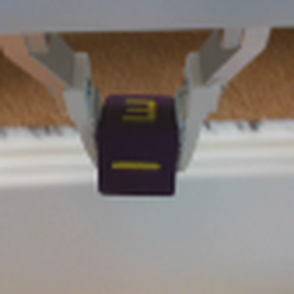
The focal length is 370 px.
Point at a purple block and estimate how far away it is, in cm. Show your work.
Location: (138, 141)
Edge pixels: (99, 145), (176, 145)
Apparent size = 176 - 99 = 77 px
Physical size ≈ 3.3 cm
Depth = focal length × physical size / apparent size = 370 × 3.3 / 77 = 15.9 cm
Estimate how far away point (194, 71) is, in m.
0.140
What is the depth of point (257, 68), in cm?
30.8
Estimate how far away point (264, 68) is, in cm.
30.8
